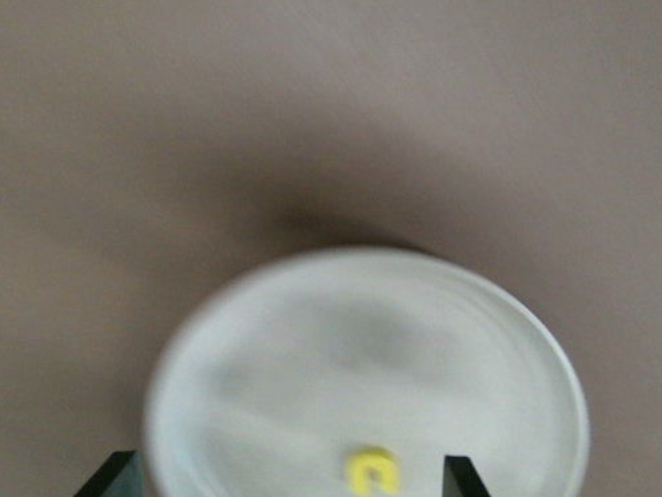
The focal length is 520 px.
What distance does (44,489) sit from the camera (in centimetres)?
27.4

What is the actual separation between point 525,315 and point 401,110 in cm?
9.9

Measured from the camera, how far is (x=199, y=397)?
240 millimetres

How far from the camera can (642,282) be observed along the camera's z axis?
0.231 m

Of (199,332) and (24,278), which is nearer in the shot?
(199,332)

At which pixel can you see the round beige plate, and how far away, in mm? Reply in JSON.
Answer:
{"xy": [247, 354], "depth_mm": 240}

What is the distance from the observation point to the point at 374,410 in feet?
0.817

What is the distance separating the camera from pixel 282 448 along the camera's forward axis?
0.256 m

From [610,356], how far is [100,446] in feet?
0.855

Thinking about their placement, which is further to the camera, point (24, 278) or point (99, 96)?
point (24, 278)

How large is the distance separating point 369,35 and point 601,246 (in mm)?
134

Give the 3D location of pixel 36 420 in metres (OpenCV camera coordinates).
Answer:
(-0.153, 0.089, 0.261)

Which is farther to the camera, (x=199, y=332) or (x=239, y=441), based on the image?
(x=239, y=441)

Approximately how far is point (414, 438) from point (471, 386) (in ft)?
0.130

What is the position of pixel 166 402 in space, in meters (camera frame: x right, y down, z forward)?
(-0.074, 0.070, 0.229)

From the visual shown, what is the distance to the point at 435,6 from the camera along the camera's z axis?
203 mm

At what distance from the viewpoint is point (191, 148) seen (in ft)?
0.726

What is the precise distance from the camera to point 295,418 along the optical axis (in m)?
0.251
